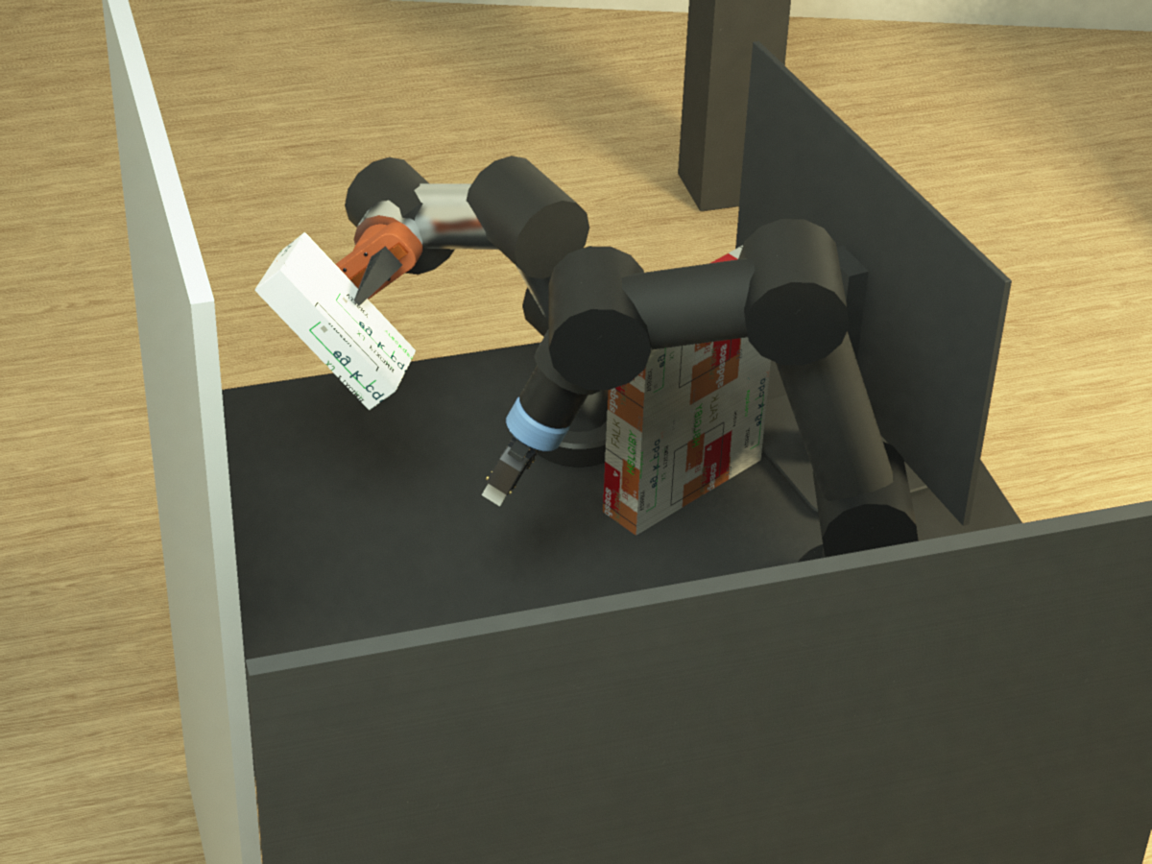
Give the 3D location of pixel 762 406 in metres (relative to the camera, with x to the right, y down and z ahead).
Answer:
(0.217, -0.030, 2.726)

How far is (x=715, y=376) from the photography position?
262.5 cm

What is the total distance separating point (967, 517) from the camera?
2553 mm

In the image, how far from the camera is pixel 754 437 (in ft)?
9.010

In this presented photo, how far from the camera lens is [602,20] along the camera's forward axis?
4991mm

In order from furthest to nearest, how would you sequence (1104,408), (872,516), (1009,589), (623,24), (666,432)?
(623,24), (1104,408), (666,432), (872,516), (1009,589)

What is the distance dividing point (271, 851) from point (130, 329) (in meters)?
2.065

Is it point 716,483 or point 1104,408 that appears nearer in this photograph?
point 716,483

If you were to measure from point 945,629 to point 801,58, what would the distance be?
2.830 metres

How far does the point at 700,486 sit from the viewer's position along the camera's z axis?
271.5 centimetres

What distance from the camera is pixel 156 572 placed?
359.7cm

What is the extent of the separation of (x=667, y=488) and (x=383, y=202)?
1.496 ft

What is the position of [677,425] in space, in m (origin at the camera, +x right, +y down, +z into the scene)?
(0.113, -0.007, 2.619)

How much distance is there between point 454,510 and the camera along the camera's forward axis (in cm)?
269.6

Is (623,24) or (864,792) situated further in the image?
(623,24)

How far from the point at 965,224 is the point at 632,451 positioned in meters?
1.976

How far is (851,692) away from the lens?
7.389 ft

